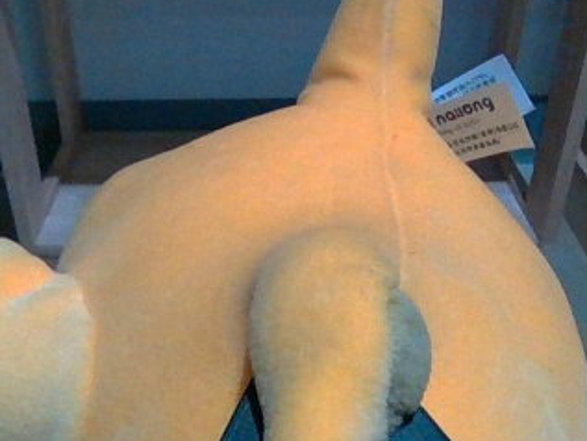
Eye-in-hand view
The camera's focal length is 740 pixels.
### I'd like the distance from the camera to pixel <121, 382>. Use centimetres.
12.9cm.

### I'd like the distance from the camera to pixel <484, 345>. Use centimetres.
13.2cm.

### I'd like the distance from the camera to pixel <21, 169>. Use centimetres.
94.1cm.

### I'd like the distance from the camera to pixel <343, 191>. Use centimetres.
15.2cm.

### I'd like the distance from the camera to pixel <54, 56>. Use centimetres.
109.4cm.

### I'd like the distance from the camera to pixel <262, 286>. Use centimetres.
9.2cm.

